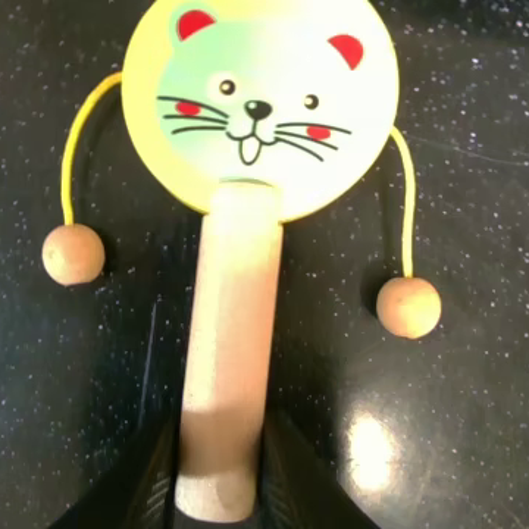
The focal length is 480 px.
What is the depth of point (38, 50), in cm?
9.6
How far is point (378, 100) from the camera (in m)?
0.08
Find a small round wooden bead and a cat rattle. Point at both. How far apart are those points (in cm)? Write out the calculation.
Small round wooden bead: at (74, 249), depth: about 8.9 cm
Cat rattle: at (259, 80), depth: about 8.1 cm
Offset in the image plane: about 4.4 cm
Depth offset = 8.9 - 8.1 = 0.8 cm
Distance = sqrt(offset in the image plane^2 + depth offset^2) = sqrt(4.4^2 + 0.8^2) = 4.5 cm
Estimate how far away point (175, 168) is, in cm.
8.2
